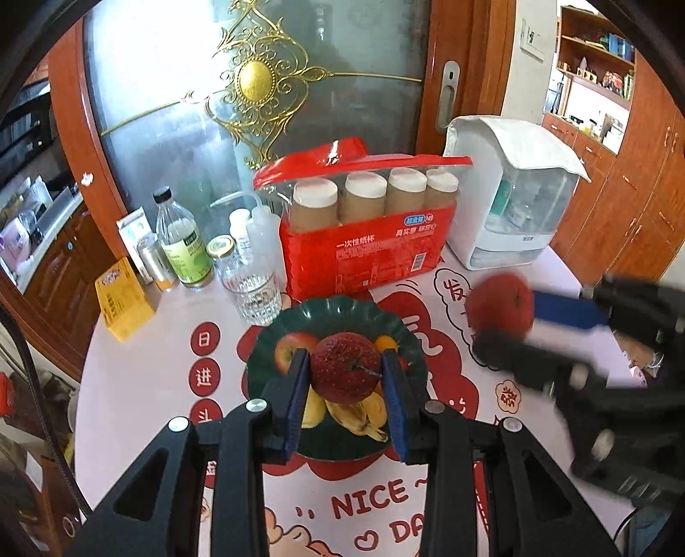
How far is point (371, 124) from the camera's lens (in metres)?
0.413

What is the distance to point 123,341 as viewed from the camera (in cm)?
35.8

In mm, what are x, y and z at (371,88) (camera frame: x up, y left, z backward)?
(349, -53, -357)

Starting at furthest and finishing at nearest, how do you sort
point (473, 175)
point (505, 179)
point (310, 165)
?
1. point (473, 175)
2. point (505, 179)
3. point (310, 165)

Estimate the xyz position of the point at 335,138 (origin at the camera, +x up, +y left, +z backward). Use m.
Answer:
(0.275, 0.009, -0.422)

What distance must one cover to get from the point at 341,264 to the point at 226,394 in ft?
0.806

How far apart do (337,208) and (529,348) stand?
0.909 feet

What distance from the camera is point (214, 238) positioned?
43.8cm

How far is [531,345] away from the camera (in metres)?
0.079

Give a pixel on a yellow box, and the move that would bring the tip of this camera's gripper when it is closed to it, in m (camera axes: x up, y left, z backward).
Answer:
(122,300), offset (0.017, 0.404, -0.232)

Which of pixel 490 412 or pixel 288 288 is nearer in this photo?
pixel 490 412

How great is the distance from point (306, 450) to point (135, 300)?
38.1cm

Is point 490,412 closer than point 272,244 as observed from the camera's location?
Yes

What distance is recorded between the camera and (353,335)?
4.55 inches

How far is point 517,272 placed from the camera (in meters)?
0.485

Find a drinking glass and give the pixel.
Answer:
(254, 295)

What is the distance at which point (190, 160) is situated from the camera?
373 millimetres

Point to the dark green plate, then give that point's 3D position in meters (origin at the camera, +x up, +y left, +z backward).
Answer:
(406, 342), at (-0.074, -0.093, -0.360)

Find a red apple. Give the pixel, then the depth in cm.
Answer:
(346, 369), 10.4 cm

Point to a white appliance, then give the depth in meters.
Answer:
(509,205), 0.404 meters

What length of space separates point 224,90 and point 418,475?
619 millimetres

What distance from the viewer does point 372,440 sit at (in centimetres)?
27.6
